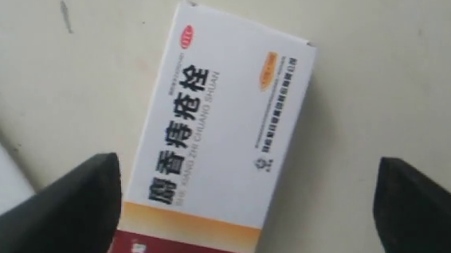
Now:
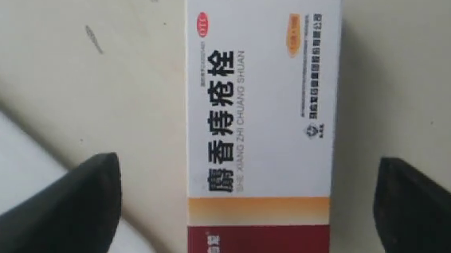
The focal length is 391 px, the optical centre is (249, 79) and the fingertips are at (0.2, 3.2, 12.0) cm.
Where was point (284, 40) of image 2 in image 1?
[258, 73]
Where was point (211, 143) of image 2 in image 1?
[163, 152]
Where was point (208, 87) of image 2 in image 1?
[175, 98]
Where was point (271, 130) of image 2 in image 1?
[224, 154]
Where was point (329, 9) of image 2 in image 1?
[304, 57]
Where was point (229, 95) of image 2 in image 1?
[194, 110]
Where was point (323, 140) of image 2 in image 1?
[269, 174]
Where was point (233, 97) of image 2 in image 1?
[196, 113]
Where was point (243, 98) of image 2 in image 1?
[206, 116]
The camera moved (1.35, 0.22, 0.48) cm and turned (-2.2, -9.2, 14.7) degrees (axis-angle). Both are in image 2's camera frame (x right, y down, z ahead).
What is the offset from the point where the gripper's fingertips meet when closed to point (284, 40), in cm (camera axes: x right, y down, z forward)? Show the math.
Same point in image 1: (258, 73)
Lens distortion: small
Without the rotation = (258, 73) rotated by (2.2, 9.2, -14.7) degrees = (317, 48)
Parallax in x = 317 - 284 = 33 px
Pixels from centre = 317 - 249 = 68 px
Depth = (focal length * move right - pixels from centre * move ahead) / parallax = (391 * 1.35 - 68 * 0.48) / 33 = (527.85 - 32.64) / 33 = 495.21 / 33 = 15.0 cm
Right of the camera = (x - centre x) * depth / focal length = (284 - 249) * 15.0 / 391 = 1.3 cm
Down from the camera = (y - centre y) * depth / focal length = (40 - 79) * 15.0 / 391 = -1.5 cm
From the fingertips = (right, down, depth) - fingertips = (1.3, -1.5, 15.0) - (0.2, 3.2, 12.0) = (1.1, -4.7, 3.0) cm
Between the fingers? no
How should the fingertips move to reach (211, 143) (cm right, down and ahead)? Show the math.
Same point in image 1: (163, 152)
Lens distortion: small
Without the rotation = (163, 152) rotated by (2.2, 9.2, -14.7) degrees = (246, 147)
Parallax in x = 246 - 211 = 35 px
Pixels from centre = 246 - 249 = -3 px
Depth = (focal length * move right - pixels from centre * move ahead) / parallax = (391 * 1.35 - (-3) * 0.48) / 35 = (527.85 - (-1.44)) / 35 = 529.29 / 35 = 15.1 cm
Right of the camera = (x - centre x) * depth / focal length = (211 - 249) * 15.1 / 391 = -1.5 cm
Down from the camera = (y - centre y) * depth / focal length = (143 - 79) * 15.1 / 391 = 2.5 cm
From the fingertips = (right, down, depth) - fingertips = (-1.5, 2.5, 15.1) - (0.2, 3.2, 12.0) = (-1.7, -0.7, 3.1) cm
Between the fingers? no
